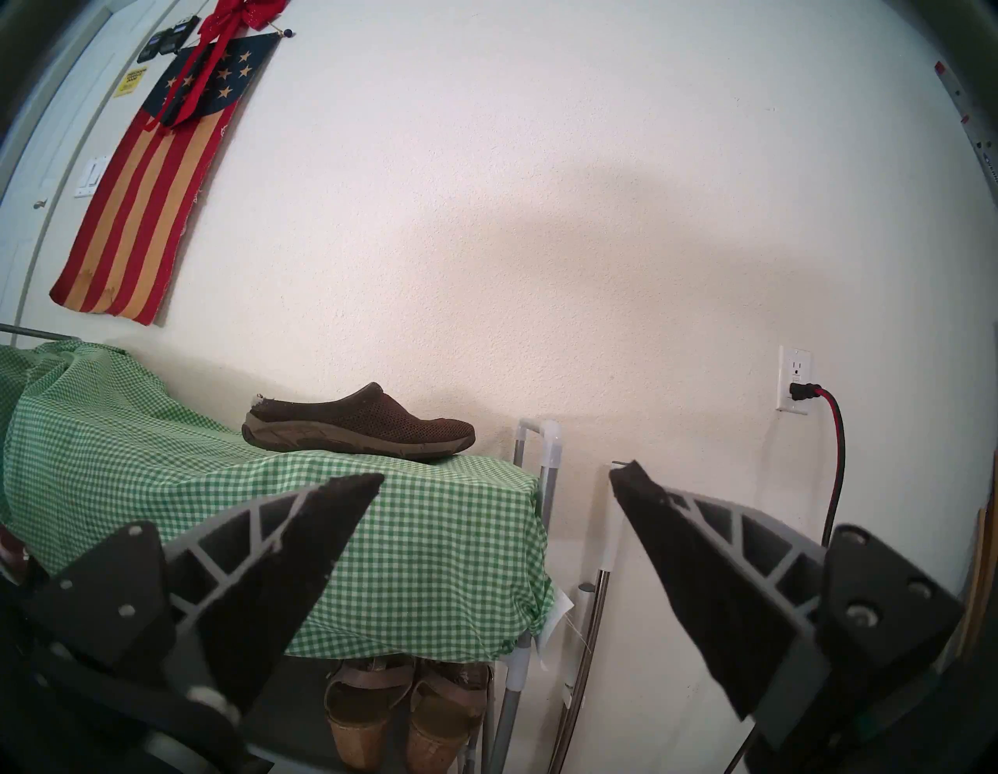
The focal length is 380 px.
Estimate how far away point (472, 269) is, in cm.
62.2
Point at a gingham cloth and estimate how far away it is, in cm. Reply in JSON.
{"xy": [438, 576], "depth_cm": 25.2}
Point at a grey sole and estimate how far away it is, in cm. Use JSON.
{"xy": [278, 436], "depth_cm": 36.3}
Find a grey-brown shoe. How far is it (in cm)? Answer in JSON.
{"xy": [365, 423], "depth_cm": 40.0}
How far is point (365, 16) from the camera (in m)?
0.698
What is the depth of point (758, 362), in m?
0.605
